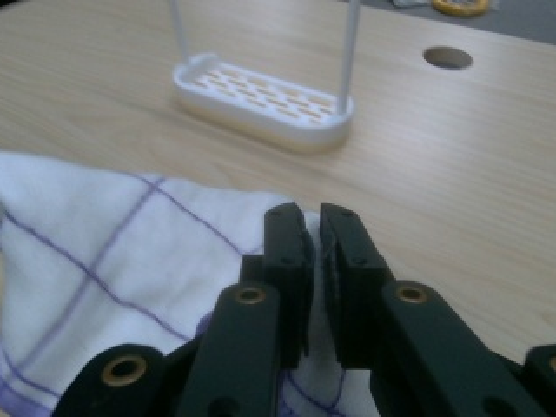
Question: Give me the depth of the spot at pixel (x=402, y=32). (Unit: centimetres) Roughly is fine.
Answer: 44 centimetres

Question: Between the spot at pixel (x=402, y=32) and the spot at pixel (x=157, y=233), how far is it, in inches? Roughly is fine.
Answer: 16 inches

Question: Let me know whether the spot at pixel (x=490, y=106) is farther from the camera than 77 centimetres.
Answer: no

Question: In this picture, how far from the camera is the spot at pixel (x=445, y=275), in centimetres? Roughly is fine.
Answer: 23 centimetres

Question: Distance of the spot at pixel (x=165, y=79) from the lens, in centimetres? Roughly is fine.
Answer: 38 centimetres

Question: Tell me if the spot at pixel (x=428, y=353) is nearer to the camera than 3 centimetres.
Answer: no

